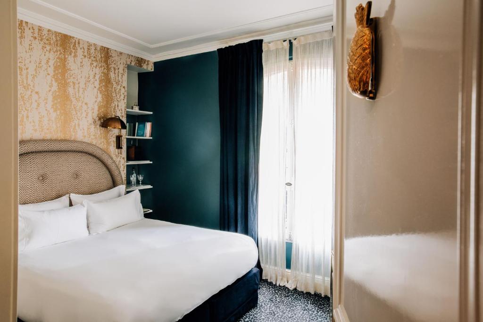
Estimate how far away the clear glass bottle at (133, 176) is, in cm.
421.1
